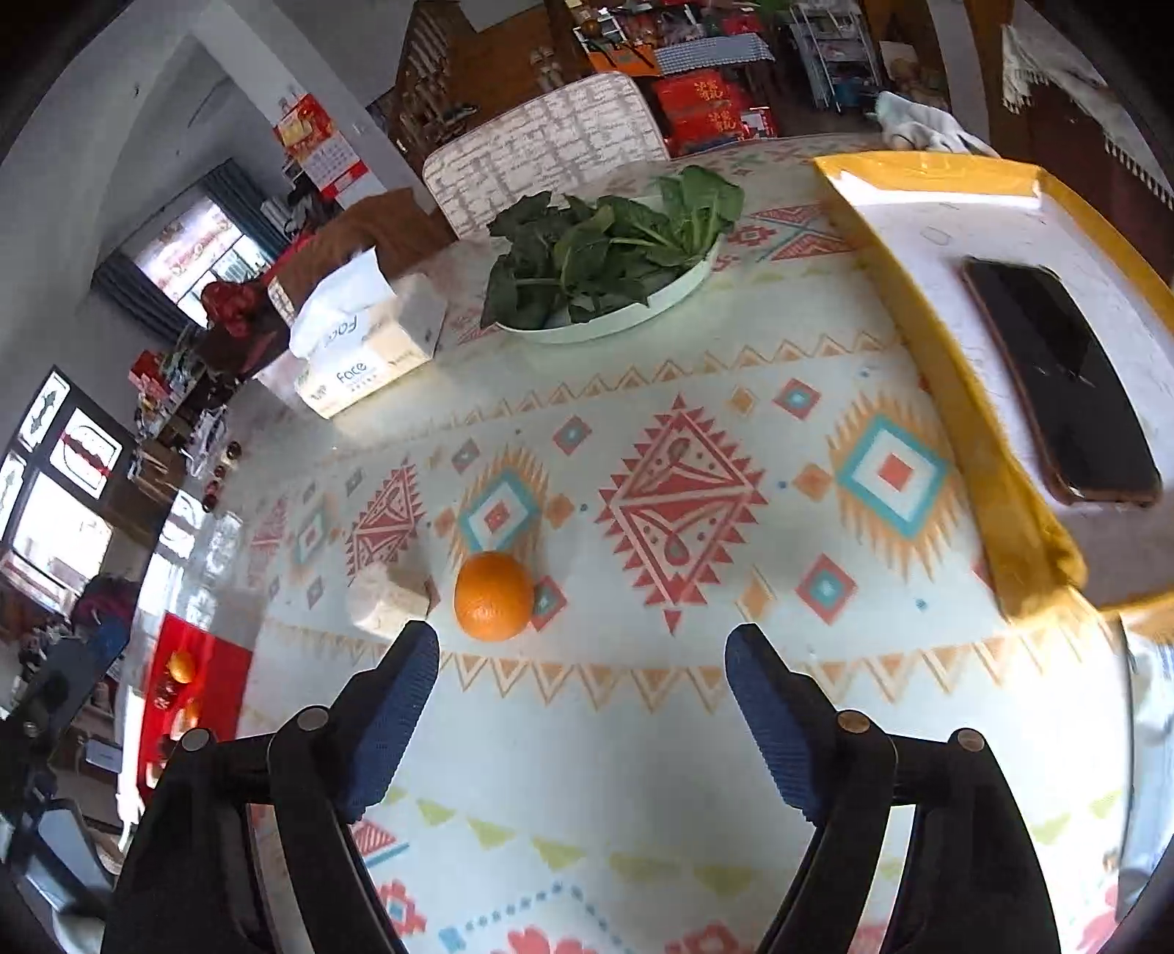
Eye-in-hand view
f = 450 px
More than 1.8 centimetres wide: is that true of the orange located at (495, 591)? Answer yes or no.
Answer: yes
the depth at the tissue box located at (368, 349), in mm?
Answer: approximately 325 millimetres
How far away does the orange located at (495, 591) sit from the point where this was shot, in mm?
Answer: approximately 166 millimetres
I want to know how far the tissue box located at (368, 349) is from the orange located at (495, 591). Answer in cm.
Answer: approximately 26.7 centimetres
